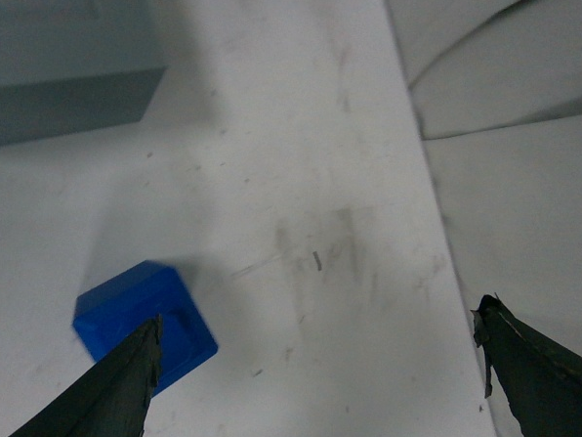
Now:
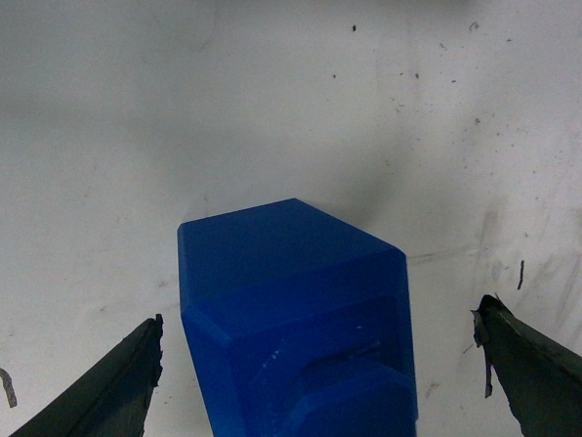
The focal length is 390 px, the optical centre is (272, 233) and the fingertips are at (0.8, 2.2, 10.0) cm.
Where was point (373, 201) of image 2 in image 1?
[200, 246]
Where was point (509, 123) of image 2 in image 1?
[268, 176]
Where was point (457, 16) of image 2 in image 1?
[210, 129]
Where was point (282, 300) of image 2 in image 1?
[119, 305]
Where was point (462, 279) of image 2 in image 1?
[277, 275]
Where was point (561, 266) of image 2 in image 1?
[342, 247]
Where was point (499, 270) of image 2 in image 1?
[301, 262]
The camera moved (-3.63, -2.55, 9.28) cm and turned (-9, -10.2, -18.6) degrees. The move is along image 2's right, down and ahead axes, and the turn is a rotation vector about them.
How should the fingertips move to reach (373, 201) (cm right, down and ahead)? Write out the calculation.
In image 1: (200, 246)
Lens distortion: small
With the camera's turn undone = (200, 246) rotated by (9, 10.2, 18.6) degrees = (278, 173)
Shift in x = 278 - 373 = -95 px
Pixels from centre = 278 - 272 = 6 px
Depth = (focal length * move right - pixels from centre * move ahead) / shift = (390 * (-3.63) - 6 * 9.28) / (-95) = (-1415.7 - 55.68) / (-95) = -1471.38 / (-95) = 15.5 cm
Right of the camera = (x - centre x) * depth / focal length = (373 - 272) * 15.5 / 390 = 4.0 cm
Down from the camera = (y - centre y) * depth / focal length = (201 - 233) * 15.5 / 390 = -1.3 cm
From the fingertips = (right, down, depth) - fingertips = (4.0, -1.3, 15.5) - (0.8, 2.2, 10.0) = (3.2, -3.5, 5.5) cm
Is that point where the fingertips would close? no
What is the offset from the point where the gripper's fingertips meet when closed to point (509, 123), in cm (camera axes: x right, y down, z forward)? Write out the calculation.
In image 1: (268, 176)
Lens distortion: small
With the camera's turn undone = (268, 176) rotated by (9, 10.2, 18.6) degrees = (368, 124)
Shift in x = 368 - 509 = -141 px
Pixels from centre = 368 - 272 = 96 px
Depth = (focal length * move right - pixels from centre * move ahead) / shift = (390 * (-3.63) - 96 * 9.28) / (-141) = (-1415.7 - 890.88) / (-141) = -2306.58 / (-141) = 16.4 cm
Right of the camera: about 10.1 cm
Down from the camera: about -4.7 cm
From the fingertips = (right, down, depth) - fingertips = (10.1, -4.7, 16.4) - (0.8, 2.2, 10.0) = (9.3, -6.9, 6.4) cm
Is that point where the fingertips would close? no
